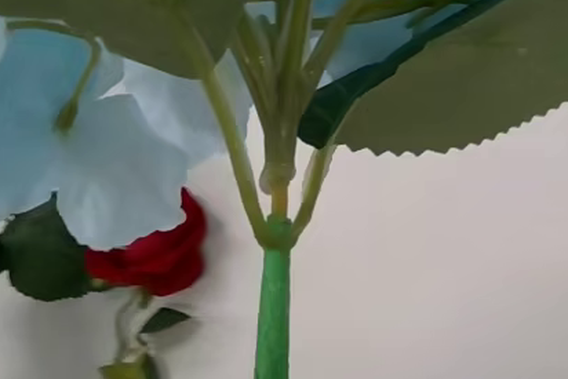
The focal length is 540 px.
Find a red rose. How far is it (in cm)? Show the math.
Location: (171, 261)
Opposite edges: (113, 284), (206, 224)
Apparent size = sqrt((206 - 113)^2 + (284 - 224)^2) = 111 px
Physical size ≈ 8.1 cm
Distance = focal length * physical size / apparent size = 540 * 8.1 / 111 = 39.4 cm
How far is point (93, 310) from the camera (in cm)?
47.2
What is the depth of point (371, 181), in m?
0.373
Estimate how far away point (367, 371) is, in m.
0.357
